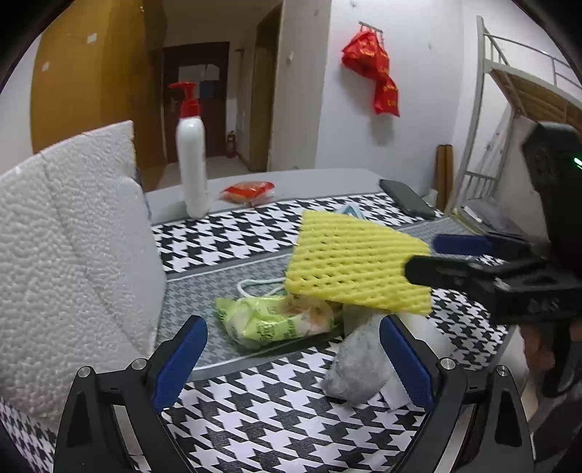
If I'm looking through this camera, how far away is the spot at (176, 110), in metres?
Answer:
Roughly 2.627 m.
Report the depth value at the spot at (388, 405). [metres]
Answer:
Roughly 0.125 m.
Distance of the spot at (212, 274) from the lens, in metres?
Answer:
Roughly 0.222 m.
